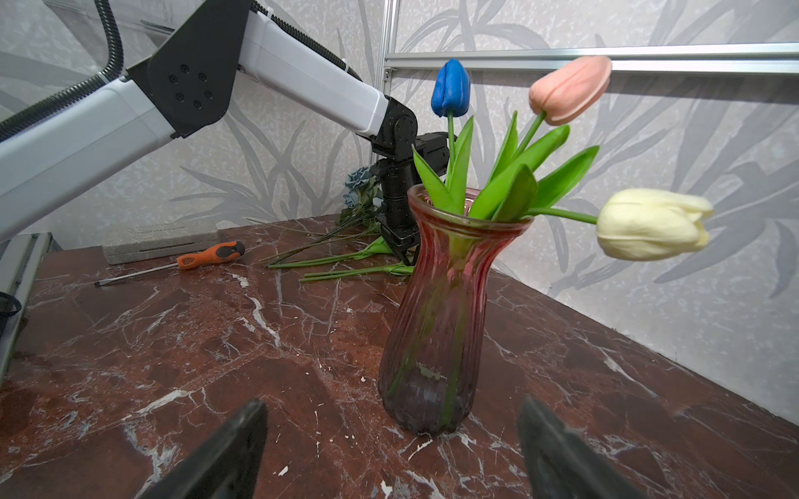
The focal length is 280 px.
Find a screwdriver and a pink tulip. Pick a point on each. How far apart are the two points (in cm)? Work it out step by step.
Screwdriver: at (226, 252), depth ≈ 49.6 cm
Pink tulip: at (570, 89), depth ≈ 17.8 cm
Difference across the image ≈ 41.5 cm
Depth difference = 49.6 − 17.8 = 31.8 cm
Distance = √(difference across the image² + depth difference²) = √(41.5² + 31.8²) = 52.3 cm
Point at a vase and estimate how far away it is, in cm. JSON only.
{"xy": [434, 345], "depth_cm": 24.0}
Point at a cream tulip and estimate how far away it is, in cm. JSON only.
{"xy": [650, 227], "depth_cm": 13.6}
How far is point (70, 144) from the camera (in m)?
0.240
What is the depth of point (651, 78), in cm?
43.4
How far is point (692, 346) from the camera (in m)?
0.451
